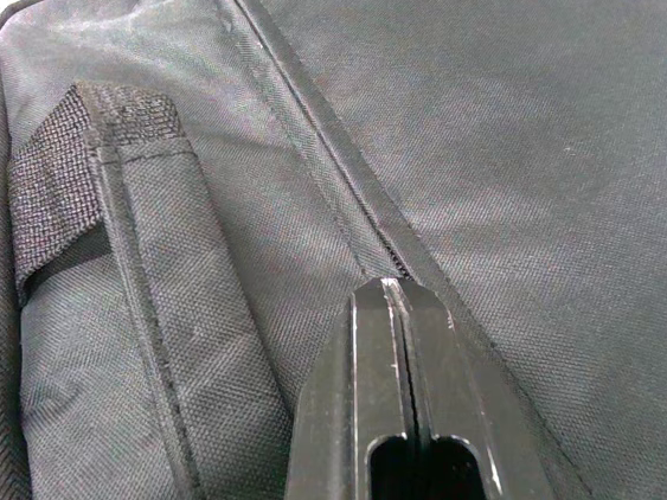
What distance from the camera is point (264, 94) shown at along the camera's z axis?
13.6 cm

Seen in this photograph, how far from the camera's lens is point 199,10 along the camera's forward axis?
0.541 feet

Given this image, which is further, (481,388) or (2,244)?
(2,244)

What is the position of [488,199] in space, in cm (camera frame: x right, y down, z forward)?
(3.8, -1.2, 11.4)

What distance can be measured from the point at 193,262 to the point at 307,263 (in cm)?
2.7

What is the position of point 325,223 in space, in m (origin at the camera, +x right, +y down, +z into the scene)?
(-0.002, -0.006, 0.114)

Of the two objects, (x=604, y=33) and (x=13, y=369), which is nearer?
(x=13, y=369)

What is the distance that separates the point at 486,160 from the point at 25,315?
4.57 inches

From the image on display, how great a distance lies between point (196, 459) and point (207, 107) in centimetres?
9.8

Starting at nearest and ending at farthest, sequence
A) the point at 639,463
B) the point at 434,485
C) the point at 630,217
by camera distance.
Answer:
the point at 434,485 < the point at 639,463 < the point at 630,217

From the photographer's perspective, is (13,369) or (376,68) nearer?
(13,369)

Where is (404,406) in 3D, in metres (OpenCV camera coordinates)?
(0.010, 0.021, 0.062)

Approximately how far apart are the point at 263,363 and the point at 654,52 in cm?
15.9

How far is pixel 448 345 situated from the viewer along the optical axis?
7.0cm

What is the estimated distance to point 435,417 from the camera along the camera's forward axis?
0.060 metres

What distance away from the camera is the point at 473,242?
108 millimetres

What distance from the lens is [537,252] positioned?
0.105 metres

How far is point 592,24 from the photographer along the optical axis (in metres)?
0.152

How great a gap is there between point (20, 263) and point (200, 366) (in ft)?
0.189

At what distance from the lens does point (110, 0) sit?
6.90 inches

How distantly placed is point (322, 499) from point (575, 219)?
0.090m

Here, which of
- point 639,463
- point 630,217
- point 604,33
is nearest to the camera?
point 639,463

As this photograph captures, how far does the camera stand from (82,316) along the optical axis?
0.102m
